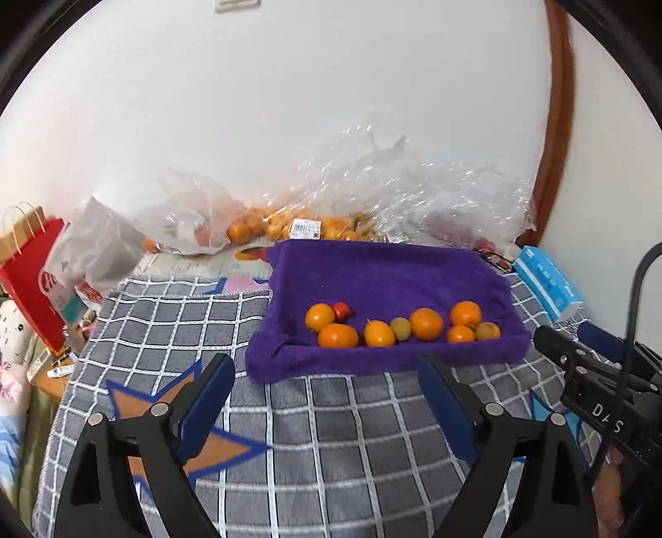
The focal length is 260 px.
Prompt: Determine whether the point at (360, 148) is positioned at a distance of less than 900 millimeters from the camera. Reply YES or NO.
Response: YES

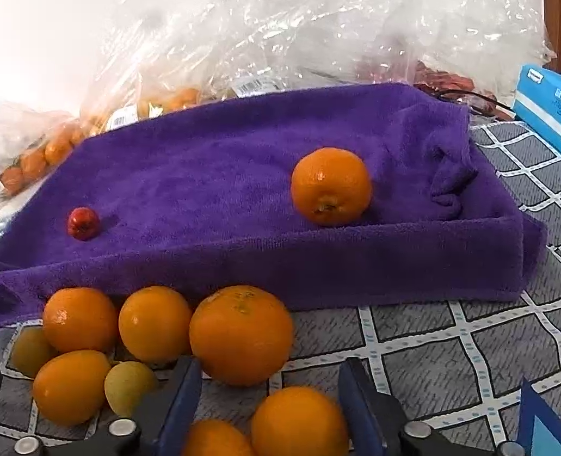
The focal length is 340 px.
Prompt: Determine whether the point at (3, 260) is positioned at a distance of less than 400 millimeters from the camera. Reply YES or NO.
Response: YES

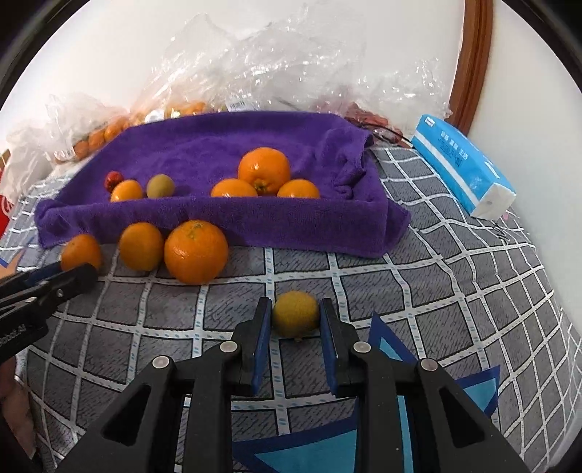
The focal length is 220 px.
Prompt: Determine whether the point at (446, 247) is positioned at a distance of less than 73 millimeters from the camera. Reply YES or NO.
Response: NO

